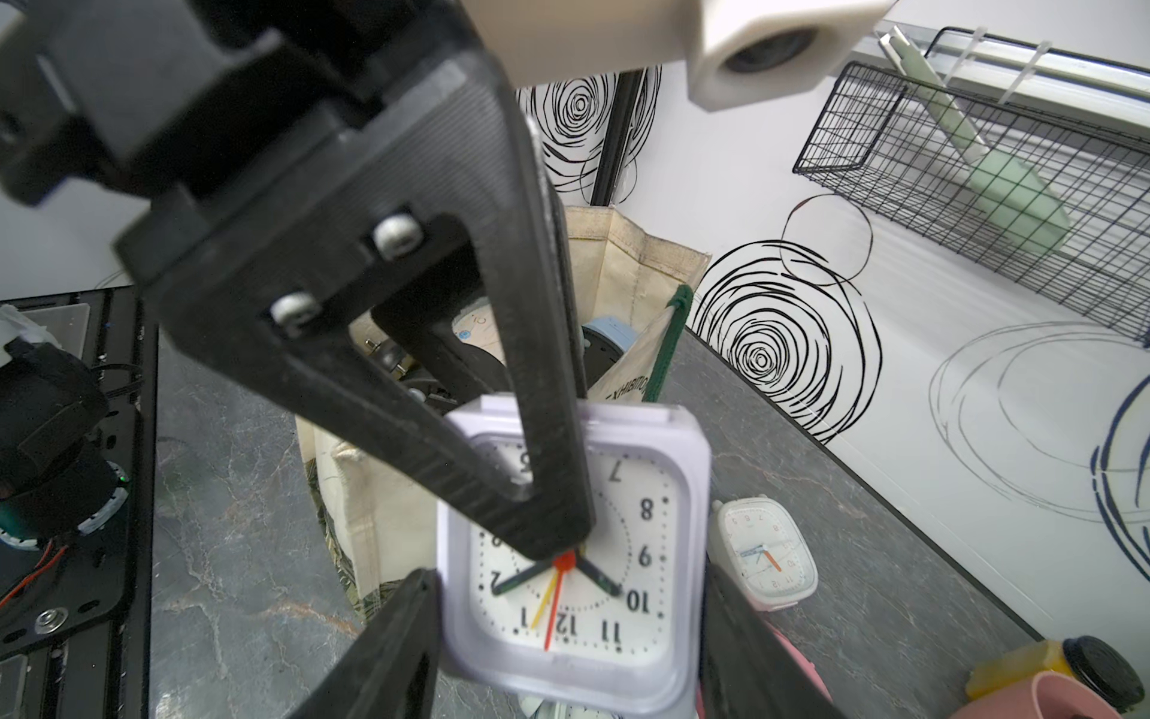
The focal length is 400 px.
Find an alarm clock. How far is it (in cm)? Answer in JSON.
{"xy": [623, 560], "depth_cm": 8.9}
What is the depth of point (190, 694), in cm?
27.1
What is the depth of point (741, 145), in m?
0.631
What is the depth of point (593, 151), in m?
0.788
